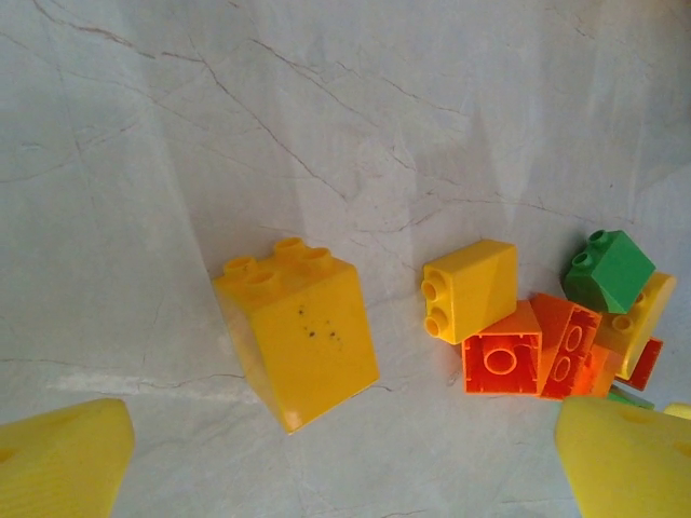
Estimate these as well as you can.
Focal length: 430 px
Prompt: Were the smaller yellow brick near 470,287 and the big yellow brick near 297,330 swapped, would the camera then see the big yellow brick near 297,330 to the right or left of the smaller yellow brick near 470,287?
A. left
B. right
Response: B.

Prompt: Starting above the big yellow brick near 297,330, does the gripper need to move right in the image to reach the green brick near 608,268?
A. yes
B. no
Response: A.

Prompt: If this scene were split into depth-ordered layers for compositing, would the layer for the smaller yellow brick near 470,287 sit below the layer for the big yellow brick near 297,330?
A. no
B. yes
Response: B.

Prompt: If the smaller yellow brick near 470,287 and the green brick near 608,268 swapped places, which way would the green brick near 608,268 have to move across the image, left or right?
A. right
B. left
Response: B.

Prompt: Which direction should the smaller yellow brick near 470,287 be pushed, toward the camera or away from the camera, so it ends up the same distance from the lens as the big yellow brick near 297,330?
A. toward the camera
B. away from the camera
Response: A.

